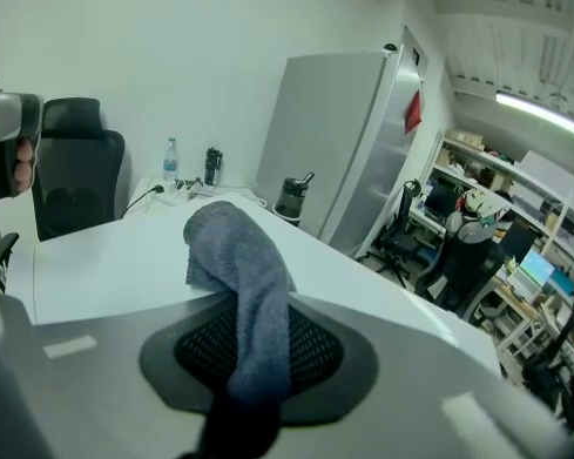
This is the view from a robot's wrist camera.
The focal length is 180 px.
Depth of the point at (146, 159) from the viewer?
67.7 cm.

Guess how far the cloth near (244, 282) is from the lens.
8.7 cm.

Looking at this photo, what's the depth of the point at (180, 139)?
70.9 cm.

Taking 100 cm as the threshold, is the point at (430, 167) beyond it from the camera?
Yes.

